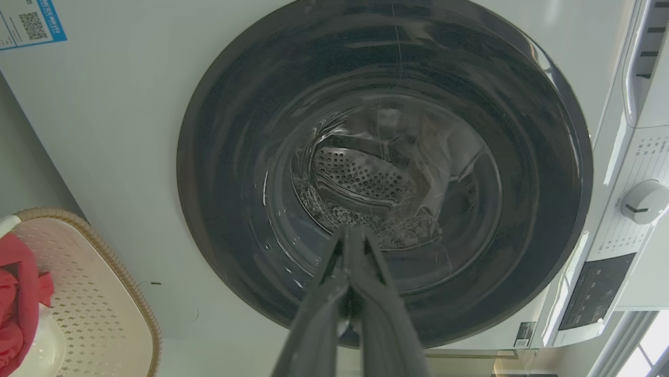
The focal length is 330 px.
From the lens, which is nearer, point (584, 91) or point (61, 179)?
point (584, 91)

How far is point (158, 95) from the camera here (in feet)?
1.265

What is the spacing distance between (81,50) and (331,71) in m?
0.278

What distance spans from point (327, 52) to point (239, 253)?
0.269 m

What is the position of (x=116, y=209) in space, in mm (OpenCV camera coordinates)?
(-303, 30, 464)

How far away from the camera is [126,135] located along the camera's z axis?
41.2 cm

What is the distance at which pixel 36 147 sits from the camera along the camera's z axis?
0.462 meters

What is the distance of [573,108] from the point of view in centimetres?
31.1

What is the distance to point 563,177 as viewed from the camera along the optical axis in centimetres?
33.2

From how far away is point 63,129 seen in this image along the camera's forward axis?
420mm

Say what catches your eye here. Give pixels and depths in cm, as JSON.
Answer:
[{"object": "basket", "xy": [97, 291], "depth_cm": 41.5}]

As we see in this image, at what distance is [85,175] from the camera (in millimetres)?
446

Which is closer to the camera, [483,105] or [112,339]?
[483,105]

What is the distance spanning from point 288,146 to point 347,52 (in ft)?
0.421

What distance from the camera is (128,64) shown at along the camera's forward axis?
14.77 inches

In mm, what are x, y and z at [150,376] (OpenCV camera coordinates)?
(-268, 273, 457)

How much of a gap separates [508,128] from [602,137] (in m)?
0.140
